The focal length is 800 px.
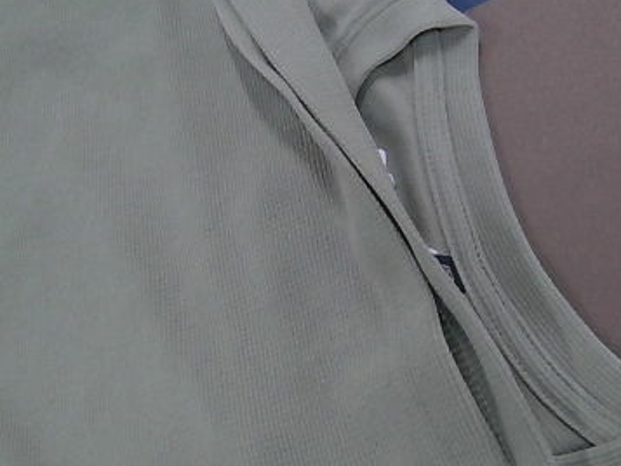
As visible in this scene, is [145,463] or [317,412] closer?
[317,412]

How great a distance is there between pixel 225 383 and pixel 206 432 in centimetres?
2.0

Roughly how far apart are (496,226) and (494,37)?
2.91 inches

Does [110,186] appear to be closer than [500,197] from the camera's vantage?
No

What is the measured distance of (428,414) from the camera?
0.851ft

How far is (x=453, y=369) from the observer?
0.255 meters

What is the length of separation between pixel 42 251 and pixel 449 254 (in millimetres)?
197

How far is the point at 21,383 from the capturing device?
0.359 meters

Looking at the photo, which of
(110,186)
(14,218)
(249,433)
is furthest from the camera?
(14,218)

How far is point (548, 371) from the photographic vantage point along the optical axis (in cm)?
25.5

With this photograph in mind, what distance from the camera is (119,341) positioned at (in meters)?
0.340

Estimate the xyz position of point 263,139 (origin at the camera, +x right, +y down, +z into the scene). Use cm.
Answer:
(-1.9, -3.8, 33.6)

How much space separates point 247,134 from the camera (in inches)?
13.41

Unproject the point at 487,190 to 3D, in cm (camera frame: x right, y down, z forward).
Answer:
(6.3, -1.5, 28.5)

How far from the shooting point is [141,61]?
38.3cm

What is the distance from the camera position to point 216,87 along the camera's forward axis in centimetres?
35.7

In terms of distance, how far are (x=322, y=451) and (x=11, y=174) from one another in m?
0.220

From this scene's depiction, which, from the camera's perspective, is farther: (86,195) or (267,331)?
(86,195)

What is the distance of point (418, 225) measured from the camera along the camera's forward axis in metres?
0.292

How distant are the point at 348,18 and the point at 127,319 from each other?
155 millimetres

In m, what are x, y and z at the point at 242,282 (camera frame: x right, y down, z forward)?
(-0.027, 0.020, 0.318)

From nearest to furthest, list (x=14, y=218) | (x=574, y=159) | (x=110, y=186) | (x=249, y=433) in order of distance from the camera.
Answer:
1. (x=574, y=159)
2. (x=249, y=433)
3. (x=110, y=186)
4. (x=14, y=218)

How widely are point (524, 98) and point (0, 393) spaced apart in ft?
0.846
